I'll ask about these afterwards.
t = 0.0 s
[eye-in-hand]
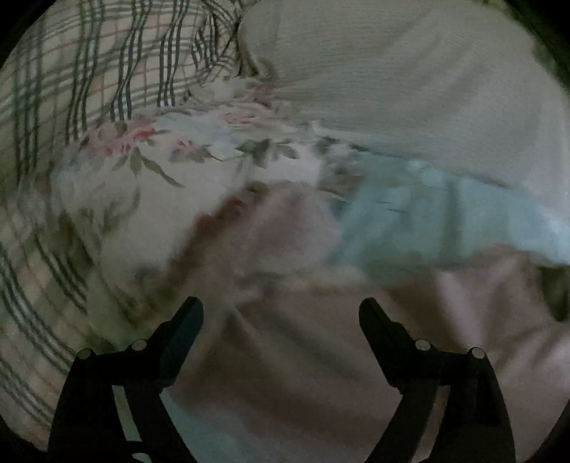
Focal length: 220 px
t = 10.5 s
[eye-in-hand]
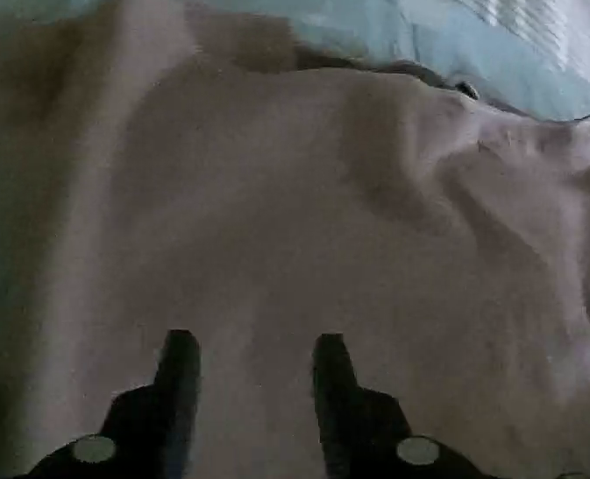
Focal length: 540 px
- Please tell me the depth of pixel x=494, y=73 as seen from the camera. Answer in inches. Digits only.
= 18.0
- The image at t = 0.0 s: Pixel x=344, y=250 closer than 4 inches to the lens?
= no
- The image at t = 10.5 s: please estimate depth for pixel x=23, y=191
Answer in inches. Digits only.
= 8.0
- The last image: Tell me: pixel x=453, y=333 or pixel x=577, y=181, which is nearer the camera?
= pixel x=453, y=333
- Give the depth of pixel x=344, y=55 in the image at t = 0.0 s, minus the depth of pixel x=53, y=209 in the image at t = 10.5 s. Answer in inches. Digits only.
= 1.7
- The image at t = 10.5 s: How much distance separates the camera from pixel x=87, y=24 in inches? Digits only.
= 10.0
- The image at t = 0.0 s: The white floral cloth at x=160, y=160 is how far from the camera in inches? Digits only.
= 6.5
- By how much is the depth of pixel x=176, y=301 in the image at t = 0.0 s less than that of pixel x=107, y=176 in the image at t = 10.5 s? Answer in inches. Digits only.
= 1.6
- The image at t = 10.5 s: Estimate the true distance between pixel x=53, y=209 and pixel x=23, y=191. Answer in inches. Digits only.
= 0.7
